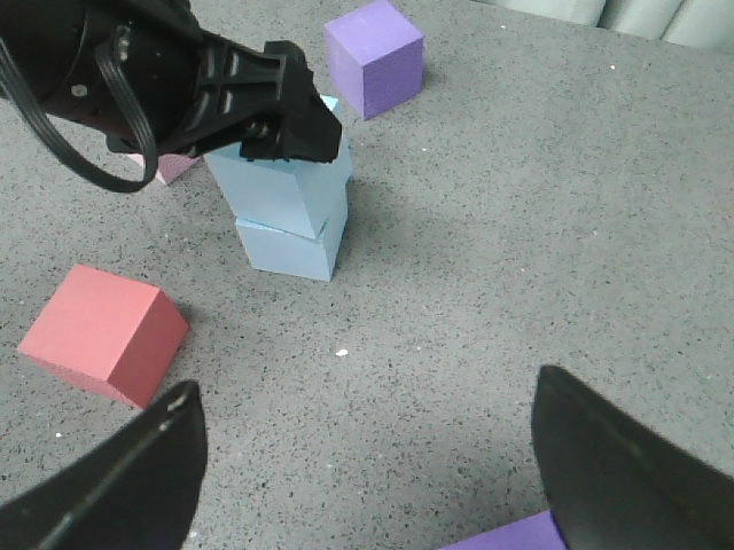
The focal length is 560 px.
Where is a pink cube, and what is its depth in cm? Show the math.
Location: (108, 332)
Opposite edges: (49, 302), (169, 364)
Apparent size = √((169 - 49)² + (364 - 302)²) = 135 px
Actual size ≈ 8.1 cm
Depth = focal length × actual size / apparent size = 560 × 8.1 / 135 = 33.6 cm
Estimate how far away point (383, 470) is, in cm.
34.5
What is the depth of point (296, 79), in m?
0.246
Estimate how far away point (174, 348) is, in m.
0.382
